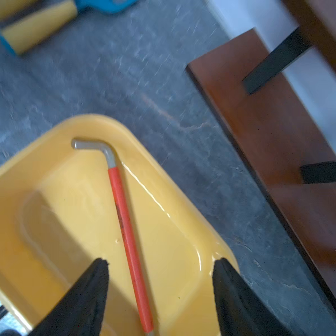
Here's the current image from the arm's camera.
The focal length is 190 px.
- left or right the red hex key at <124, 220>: Left
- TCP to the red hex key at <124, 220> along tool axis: 10.2 centimetres
